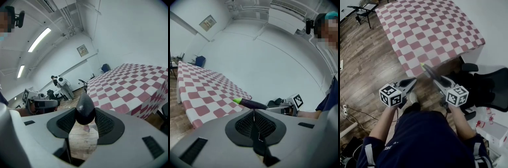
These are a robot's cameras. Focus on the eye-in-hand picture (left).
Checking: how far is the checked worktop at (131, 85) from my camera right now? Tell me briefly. About 33cm.
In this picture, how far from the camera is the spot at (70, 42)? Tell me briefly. That's 194cm.
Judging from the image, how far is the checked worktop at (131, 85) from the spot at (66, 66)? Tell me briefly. 268cm or so.
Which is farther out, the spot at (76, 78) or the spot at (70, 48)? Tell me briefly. I'd go with the spot at (76, 78).
